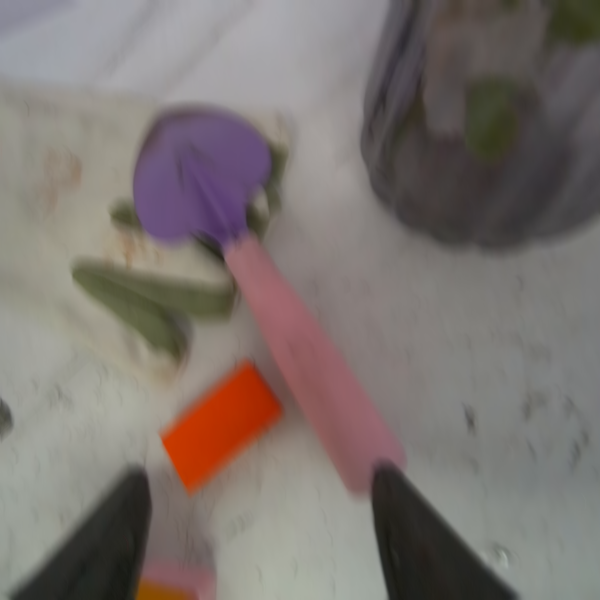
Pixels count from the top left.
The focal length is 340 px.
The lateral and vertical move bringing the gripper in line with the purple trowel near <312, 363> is 22 mm to the right and 8 mm up.
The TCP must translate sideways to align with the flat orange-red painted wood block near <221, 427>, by 13 mm to the left.
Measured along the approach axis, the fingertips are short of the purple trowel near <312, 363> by 39 mm.
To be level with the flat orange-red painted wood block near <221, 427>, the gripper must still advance 42 mm.
